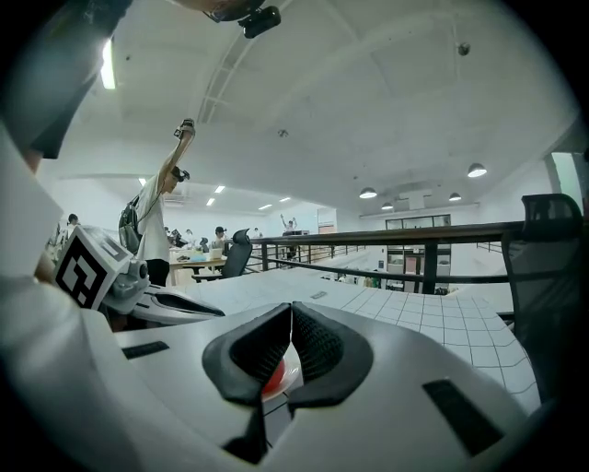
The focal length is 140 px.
Query: Find the depth of pixel (377, 267).
Result: 657 cm
Query: Quick one: depth of pixel (202, 141)?
Result: 217 cm
Query: Next, the distance between pixel (246, 217) and pixel (377, 267).
Result: 687 cm
Query: What's the camera depth reading for pixel (309, 110)?
Result: 222 cm
Query: What's the z-distance of pixel (308, 142) from the camera?
Result: 317 cm
Query: Give the range difference of pixel (246, 217) relative to pixel (379, 128).
Result: 284 cm
Query: Find the distance between pixel (308, 142) and pixel (202, 141).
Result: 247 cm
